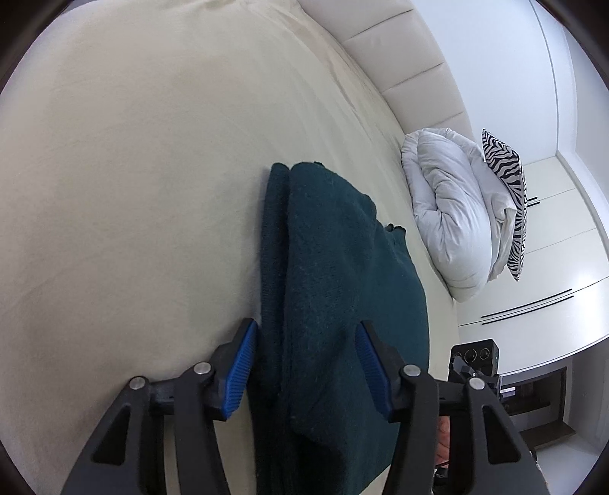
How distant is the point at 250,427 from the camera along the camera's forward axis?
9.1 centimetres

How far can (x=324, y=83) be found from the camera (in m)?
0.33

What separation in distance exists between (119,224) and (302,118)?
20.8 centimetres

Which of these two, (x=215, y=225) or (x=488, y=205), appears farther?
(x=488, y=205)

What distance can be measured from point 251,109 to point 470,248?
2.187 feet

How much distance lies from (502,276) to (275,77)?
2173mm

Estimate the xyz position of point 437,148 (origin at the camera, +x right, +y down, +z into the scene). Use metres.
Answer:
(0.443, -0.385, 0.623)

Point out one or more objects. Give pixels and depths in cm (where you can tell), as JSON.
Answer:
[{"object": "padded headboard", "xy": [411, 69]}, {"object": "folded white duvet", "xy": [453, 213], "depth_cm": 55.9}, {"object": "cream bed sheet", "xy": [133, 171], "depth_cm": 7.5}, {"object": "zebra-print pillow", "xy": [518, 200]}, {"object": "dark green knitted garment", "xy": [335, 274]}]

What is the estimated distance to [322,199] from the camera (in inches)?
5.65

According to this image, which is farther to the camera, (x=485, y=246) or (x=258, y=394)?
(x=485, y=246)

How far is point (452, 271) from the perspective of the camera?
636 mm

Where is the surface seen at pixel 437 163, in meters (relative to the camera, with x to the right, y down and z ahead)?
(0.435, -0.327, 0.628)

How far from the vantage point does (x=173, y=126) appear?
9.3 cm

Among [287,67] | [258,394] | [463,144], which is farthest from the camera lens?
[463,144]

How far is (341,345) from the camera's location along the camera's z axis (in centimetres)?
11.9

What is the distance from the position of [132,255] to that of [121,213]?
0.02 m

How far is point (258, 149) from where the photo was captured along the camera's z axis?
145mm

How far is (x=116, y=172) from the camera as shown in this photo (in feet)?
0.22
